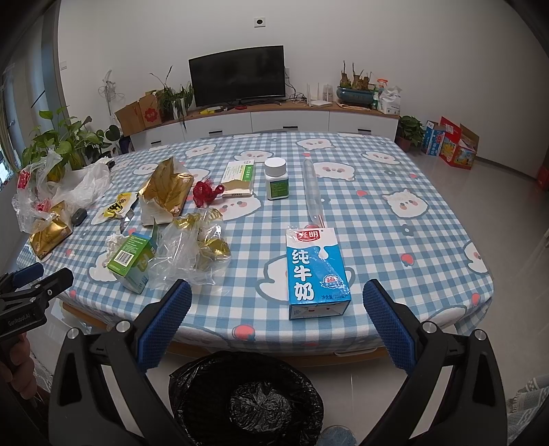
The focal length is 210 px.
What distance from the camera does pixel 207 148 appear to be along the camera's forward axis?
59.2cm

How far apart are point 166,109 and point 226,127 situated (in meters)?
0.537

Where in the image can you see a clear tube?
(313, 189)

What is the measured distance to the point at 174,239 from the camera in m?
0.222

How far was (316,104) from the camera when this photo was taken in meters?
1.368

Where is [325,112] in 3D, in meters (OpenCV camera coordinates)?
(0.325, -0.794, 1.349)

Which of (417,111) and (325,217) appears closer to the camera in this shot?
(325,217)

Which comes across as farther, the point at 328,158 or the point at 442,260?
the point at 328,158

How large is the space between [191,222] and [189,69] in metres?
1.629

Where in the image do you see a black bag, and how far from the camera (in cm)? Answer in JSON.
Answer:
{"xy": [247, 400], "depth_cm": 45.3}

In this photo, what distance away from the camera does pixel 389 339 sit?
7.3cm

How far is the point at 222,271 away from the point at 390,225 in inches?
10.93

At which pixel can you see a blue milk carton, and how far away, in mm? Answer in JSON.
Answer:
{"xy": [317, 273], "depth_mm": 224}

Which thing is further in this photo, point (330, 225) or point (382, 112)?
point (382, 112)

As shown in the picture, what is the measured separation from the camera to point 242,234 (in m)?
0.327

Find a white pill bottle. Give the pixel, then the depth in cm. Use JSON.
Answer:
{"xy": [276, 178], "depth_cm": 35.5}

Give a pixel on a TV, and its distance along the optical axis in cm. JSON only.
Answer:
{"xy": [236, 76], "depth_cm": 128.4}

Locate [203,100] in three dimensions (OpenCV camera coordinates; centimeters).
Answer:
(-61.1, -97.9, 140.1)

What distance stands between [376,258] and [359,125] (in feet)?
4.723

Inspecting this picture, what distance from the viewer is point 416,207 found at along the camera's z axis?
0.359 m

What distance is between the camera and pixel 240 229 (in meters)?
0.336

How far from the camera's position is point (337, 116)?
4.478 feet
